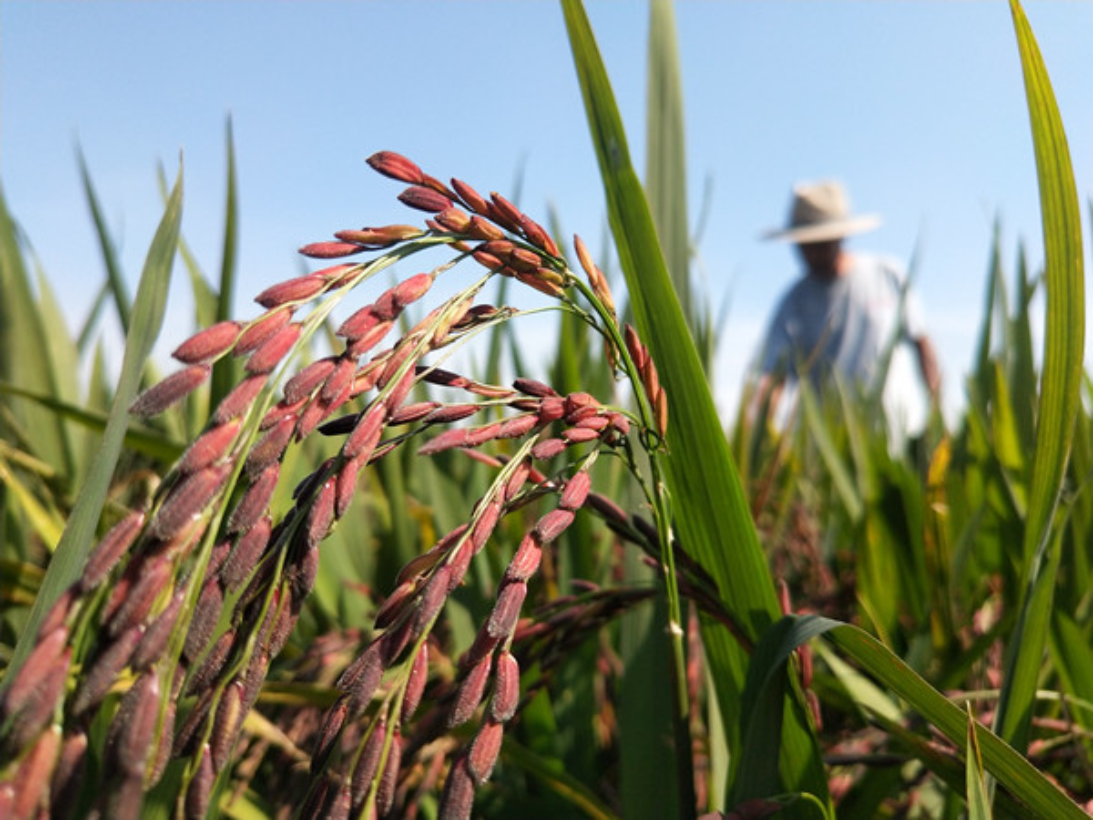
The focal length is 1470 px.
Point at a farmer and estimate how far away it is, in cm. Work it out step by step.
Pixel: (844, 310)
Endpoints: (800, 184), (897, 429)
Size in pixels = sqrt((897 - 800)^2 + (429 - 184)^2) = 264 px
Physical size ≈ 76.1 cm
Distance = focal length * physical size / size in pixels = 1470 * 76.1 / 264 = 423.7 cm
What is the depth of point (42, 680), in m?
1.156
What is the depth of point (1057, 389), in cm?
136.5
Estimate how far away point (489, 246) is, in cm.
127.6
